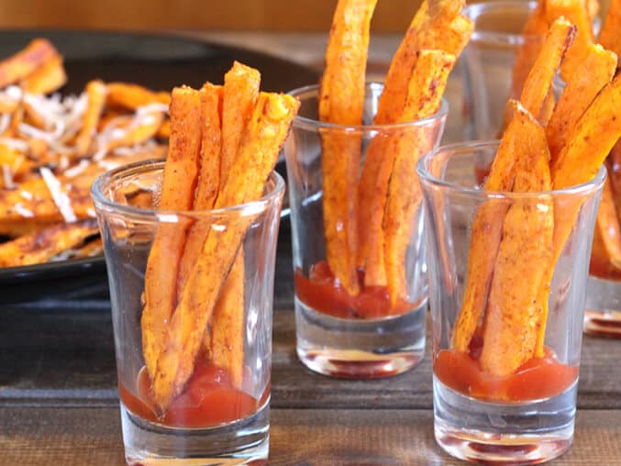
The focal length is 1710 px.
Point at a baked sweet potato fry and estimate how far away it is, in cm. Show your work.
Pixel: (221, 241)
Opposite edges: (158, 404), (279, 95)
Size in the image = sqrt((279 - 158)^2 + (404 - 95)^2) = 332 px
Real size: about 7.8 cm
Depth = focal length * real size / size in the image = 1710 * 7.8 / 332 = 40.2 cm
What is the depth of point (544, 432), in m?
0.43
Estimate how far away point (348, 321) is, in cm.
47.1
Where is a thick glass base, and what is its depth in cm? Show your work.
Pixel: (196, 453)
Opposite edges: (127, 453), (266, 451)
Size in the image = sqrt((266 - 127)^2 + (453 - 451)^2) = 139 px
Real size: about 3.4 cm
Depth = focal length * real size / size in the image = 1710 * 3.4 / 139 = 41.8 cm
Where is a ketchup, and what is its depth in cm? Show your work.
Pixel: (505, 387)
Opposite edges: (434, 372), (573, 382)
Size in the image = sqrt((573 - 434)^2 + (382 - 372)^2) = 139 px
Real size: about 3.5 cm
Depth = focal length * real size / size in the image = 1710 * 3.5 / 139 = 43.1 cm
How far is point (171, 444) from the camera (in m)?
0.41
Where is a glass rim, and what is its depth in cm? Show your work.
Pixel: (156, 214)
Opposite edges: (90, 190), (279, 197)
Size in the image = sqrt((279 - 90)^2 + (197 - 190)^2) = 189 px
Real size: about 4.5 cm
Depth = focal length * real size / size in the image = 1710 * 4.5 / 189 = 40.7 cm
